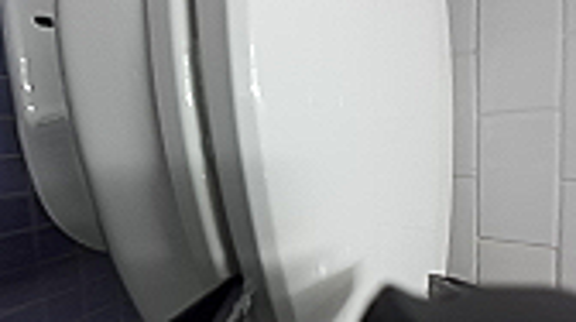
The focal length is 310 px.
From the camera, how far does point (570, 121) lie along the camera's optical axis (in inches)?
14.03

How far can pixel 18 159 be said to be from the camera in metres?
0.420

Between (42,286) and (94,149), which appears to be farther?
(42,286)

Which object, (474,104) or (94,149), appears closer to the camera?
(94,149)

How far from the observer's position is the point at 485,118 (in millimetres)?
409

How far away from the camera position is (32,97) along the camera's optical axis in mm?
390

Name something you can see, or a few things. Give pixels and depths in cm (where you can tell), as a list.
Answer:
- bowl [111,172]: 13.2 cm
- lid [344,155]

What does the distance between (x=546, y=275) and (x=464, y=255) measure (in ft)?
0.289

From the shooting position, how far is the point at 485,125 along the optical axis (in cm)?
40.9

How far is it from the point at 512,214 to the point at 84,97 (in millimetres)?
467

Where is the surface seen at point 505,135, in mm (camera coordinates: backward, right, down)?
(-395, 287, -44)

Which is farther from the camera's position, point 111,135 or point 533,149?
point 533,149

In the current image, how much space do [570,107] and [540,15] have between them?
12.4 centimetres

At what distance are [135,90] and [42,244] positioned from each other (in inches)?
17.96

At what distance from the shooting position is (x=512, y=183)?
1.283 feet

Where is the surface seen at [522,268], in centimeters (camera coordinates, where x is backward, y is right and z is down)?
(-38.5, 30.1, 12.5)

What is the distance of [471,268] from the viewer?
420 mm

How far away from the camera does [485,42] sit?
1.356 ft
